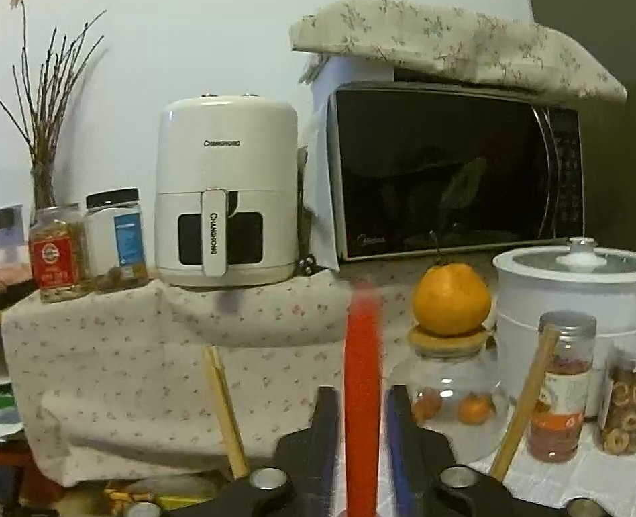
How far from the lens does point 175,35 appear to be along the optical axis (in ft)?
2.542

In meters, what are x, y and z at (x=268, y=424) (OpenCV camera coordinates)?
(-0.078, 0.246, 0.581)

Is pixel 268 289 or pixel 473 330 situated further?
pixel 268 289

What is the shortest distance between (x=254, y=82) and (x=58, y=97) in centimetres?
44.5

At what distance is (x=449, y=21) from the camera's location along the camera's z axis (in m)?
0.526

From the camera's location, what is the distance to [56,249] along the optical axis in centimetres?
55.2

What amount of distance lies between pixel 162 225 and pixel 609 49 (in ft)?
3.132

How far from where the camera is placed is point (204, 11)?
77.6cm

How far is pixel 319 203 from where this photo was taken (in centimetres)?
62.3

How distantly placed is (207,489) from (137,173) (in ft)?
2.043

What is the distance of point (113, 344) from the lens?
1.845 ft

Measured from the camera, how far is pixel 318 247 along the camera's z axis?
2.155ft

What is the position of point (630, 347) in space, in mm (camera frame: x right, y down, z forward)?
(319, 86, 328)

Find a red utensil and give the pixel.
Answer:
(361, 425)

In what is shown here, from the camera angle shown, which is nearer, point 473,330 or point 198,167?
point 473,330

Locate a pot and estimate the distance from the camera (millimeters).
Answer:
(583, 291), 355 millimeters

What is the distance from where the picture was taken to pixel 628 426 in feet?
0.987

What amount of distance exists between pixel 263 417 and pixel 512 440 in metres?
0.528
